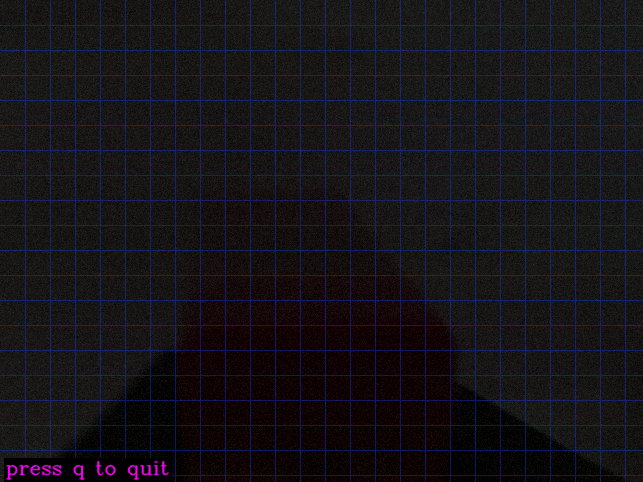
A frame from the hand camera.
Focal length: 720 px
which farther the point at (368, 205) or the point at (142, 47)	The point at (368, 205).
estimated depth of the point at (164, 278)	0.155 meters.
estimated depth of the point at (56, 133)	0.140 meters.
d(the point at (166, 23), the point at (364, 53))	0.043 meters.
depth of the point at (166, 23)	0.142 meters.
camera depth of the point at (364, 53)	0.156 meters.
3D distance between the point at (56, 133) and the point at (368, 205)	0.070 meters.
